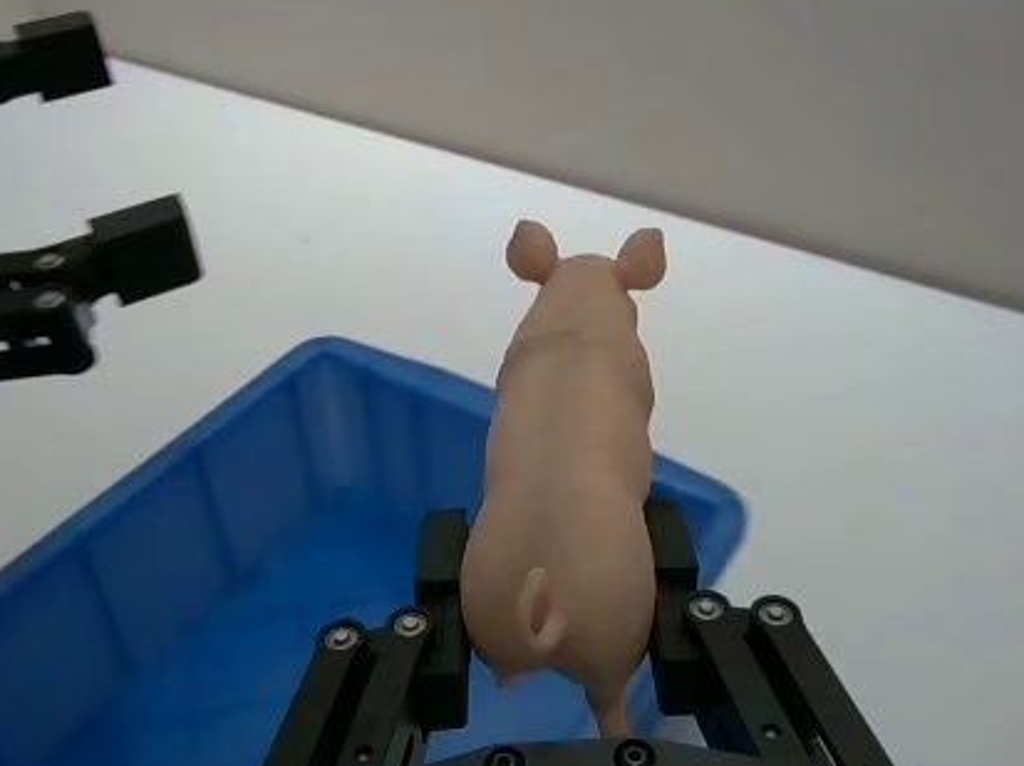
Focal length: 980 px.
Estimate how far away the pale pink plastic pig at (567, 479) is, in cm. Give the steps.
Real span ~ 2.7 cm
Endpoints: (487, 477), (648, 483)
Apparent span = sqrt((648 - 487)**2 + (483 - 477)**2) = 161 px
Distance from the camera = focal length * real span / apparent span = 980 * 2.7 / 161 = 16.4 cm
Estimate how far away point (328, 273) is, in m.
0.530
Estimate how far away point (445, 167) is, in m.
0.629
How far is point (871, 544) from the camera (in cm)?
36.8
